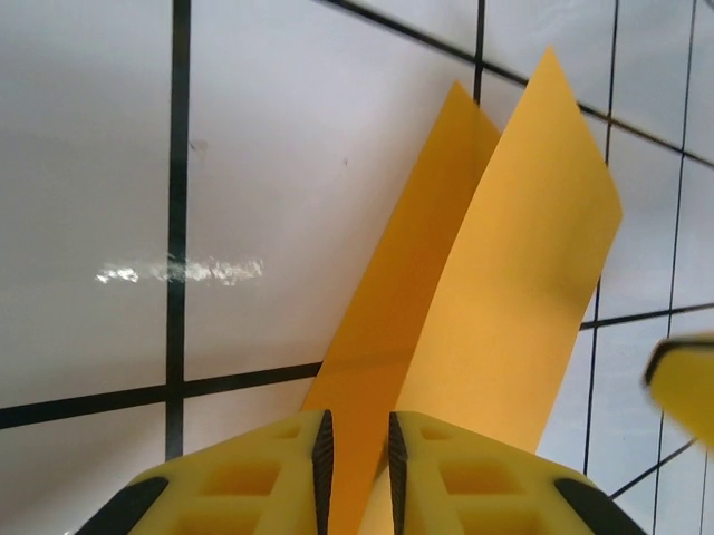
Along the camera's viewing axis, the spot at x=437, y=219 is 14.6 centimeters out.
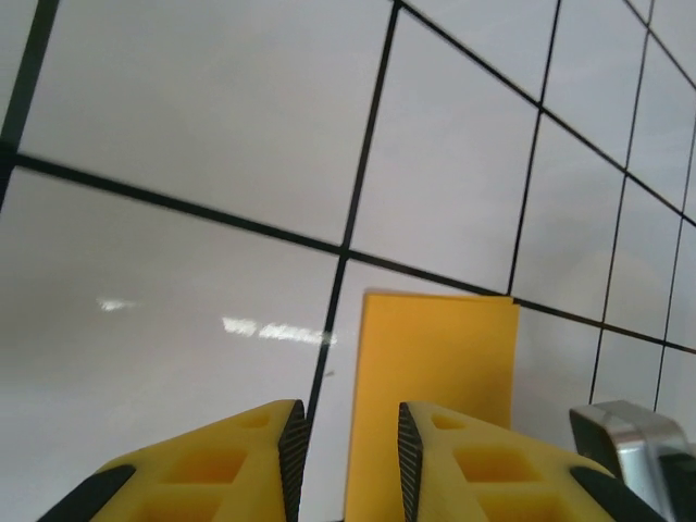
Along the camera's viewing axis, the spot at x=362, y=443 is 16.5 centimeters out.
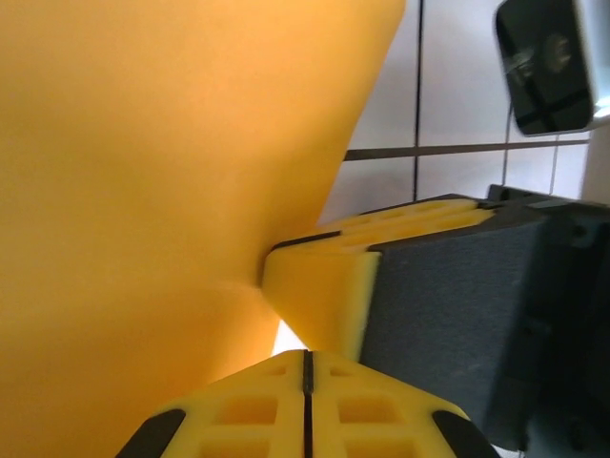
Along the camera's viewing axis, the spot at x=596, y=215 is 8.3 centimeters out.
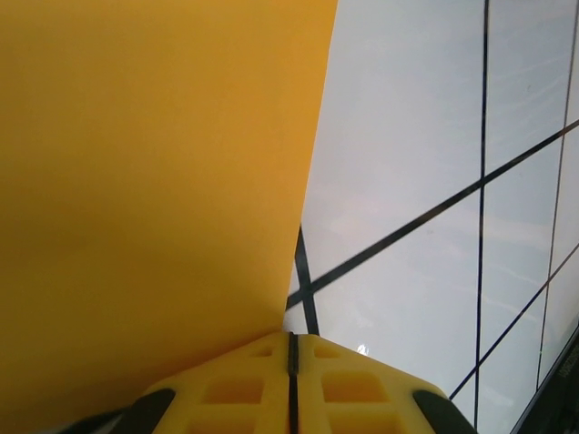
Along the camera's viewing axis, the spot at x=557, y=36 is 17.3 centimeters out.
